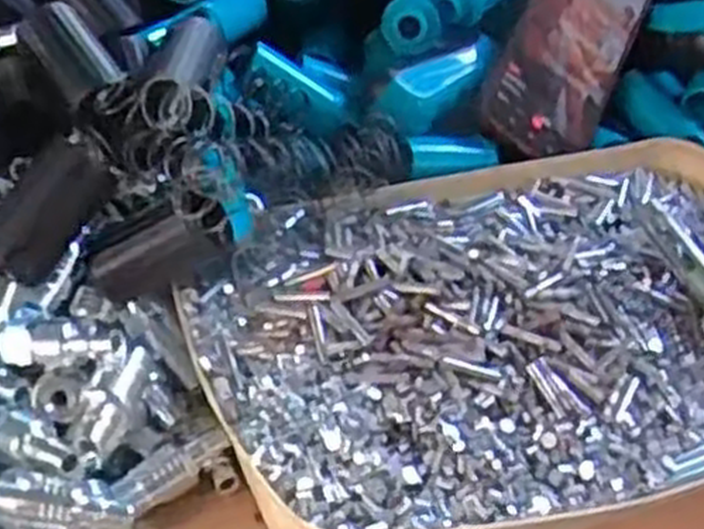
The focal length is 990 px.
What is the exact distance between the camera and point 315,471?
0.39 m

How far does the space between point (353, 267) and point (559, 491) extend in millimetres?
140

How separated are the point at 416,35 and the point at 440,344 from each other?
0.22 m

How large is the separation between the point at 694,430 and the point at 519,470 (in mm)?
91

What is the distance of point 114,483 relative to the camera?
427mm

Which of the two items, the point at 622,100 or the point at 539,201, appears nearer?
the point at 539,201

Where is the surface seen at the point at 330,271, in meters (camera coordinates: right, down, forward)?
(-0.010, 0.003, 0.467)

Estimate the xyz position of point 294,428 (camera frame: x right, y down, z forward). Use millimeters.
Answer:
(-23, 67, 406)

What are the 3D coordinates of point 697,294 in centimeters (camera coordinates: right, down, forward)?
(17.5, 1.5, 49.1)

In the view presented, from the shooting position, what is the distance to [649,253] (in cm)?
52.4

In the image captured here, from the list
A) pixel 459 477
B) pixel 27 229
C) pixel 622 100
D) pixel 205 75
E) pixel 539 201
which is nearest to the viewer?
pixel 459 477

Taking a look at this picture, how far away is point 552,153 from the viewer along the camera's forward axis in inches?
23.35

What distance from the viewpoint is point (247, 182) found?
0.53 m

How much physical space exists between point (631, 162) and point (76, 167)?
0.33 meters

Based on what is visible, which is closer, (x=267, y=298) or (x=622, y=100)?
(x=267, y=298)

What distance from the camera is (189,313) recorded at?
1.550 feet

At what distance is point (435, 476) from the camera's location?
398mm

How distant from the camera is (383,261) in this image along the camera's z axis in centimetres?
46.7

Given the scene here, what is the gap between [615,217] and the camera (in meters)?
0.56

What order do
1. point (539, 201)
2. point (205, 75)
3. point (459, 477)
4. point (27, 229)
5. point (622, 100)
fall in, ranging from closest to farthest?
point (459, 477), point (27, 229), point (205, 75), point (539, 201), point (622, 100)

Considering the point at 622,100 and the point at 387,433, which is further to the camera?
the point at 622,100

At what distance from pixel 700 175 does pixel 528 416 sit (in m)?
0.25

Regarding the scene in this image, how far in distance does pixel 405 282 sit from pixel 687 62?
0.965 feet
